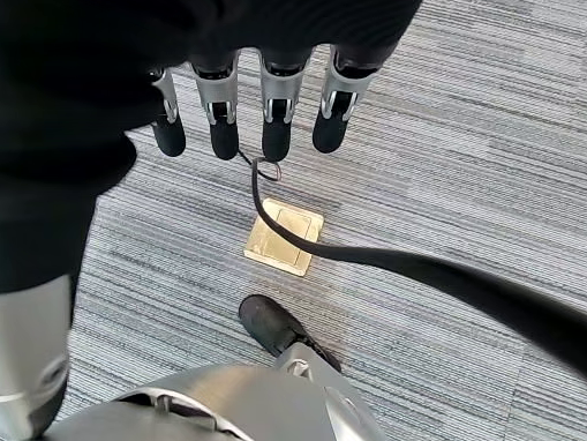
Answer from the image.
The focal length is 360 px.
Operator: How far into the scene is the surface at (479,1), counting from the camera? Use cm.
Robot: 74.2 cm
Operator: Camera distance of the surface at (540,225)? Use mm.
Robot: 633 mm
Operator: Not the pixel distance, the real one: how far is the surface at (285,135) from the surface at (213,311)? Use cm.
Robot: 44.2 cm
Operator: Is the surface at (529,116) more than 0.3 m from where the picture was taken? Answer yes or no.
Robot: Yes
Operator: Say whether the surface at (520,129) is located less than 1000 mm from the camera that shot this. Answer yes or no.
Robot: Yes
